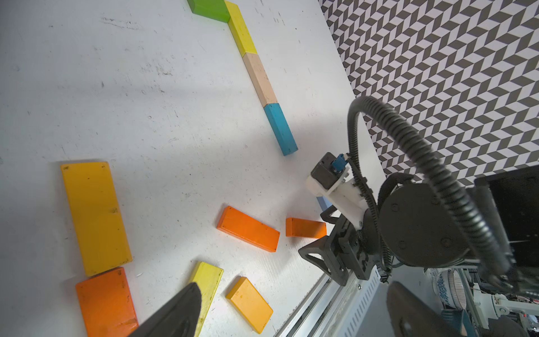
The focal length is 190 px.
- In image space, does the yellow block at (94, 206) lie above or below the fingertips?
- above
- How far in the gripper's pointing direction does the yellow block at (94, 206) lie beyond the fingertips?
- about 7.5 centimeters
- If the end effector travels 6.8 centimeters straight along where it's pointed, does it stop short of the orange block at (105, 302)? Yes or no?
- no
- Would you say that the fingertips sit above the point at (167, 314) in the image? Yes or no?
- yes
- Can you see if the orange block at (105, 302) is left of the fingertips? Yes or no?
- yes
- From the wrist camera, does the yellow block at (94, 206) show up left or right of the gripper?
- left
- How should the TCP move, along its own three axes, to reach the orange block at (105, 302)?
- left 15.2 centimeters, down 7.1 centimeters, forward 3.6 centimeters
